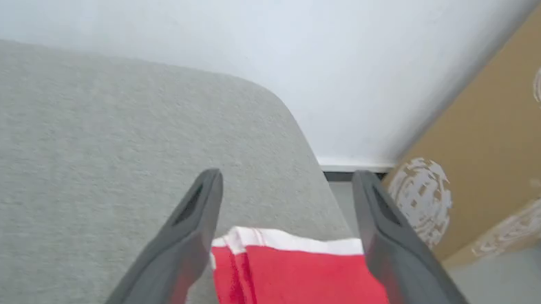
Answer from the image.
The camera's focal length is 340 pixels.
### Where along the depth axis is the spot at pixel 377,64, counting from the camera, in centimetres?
63cm

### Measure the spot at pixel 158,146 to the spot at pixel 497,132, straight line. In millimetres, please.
601mm

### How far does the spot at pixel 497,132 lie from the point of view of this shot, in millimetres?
604mm

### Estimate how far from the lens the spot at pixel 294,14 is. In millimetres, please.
512mm

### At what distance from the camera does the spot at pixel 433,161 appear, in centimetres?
73cm

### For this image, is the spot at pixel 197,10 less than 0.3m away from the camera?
no

